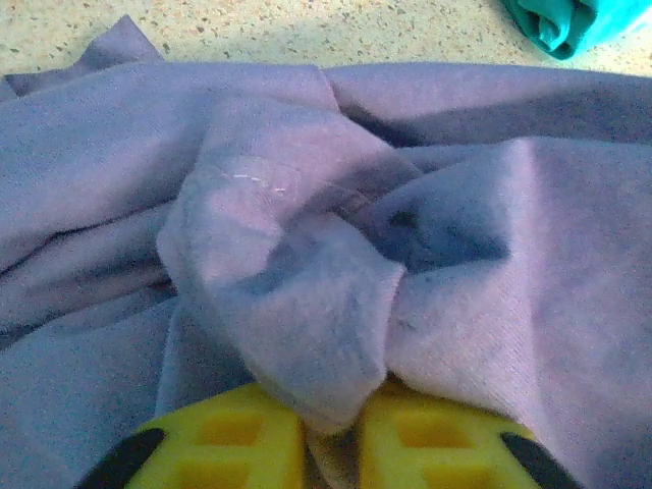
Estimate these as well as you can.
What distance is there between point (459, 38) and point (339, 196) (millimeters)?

206

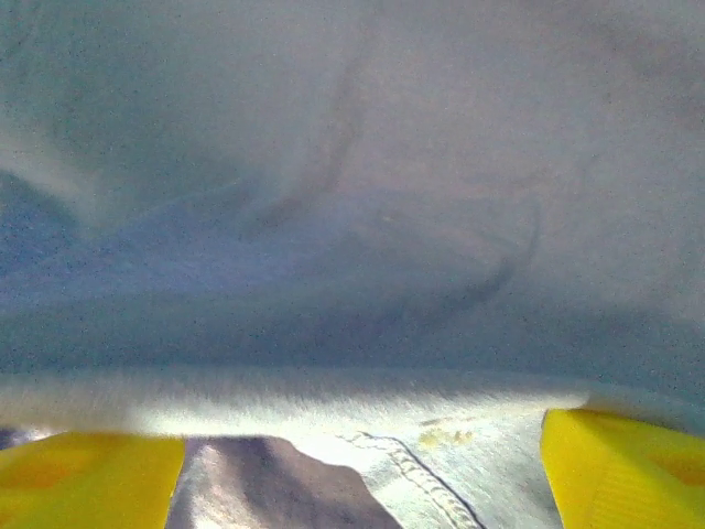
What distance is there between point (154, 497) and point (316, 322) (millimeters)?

67

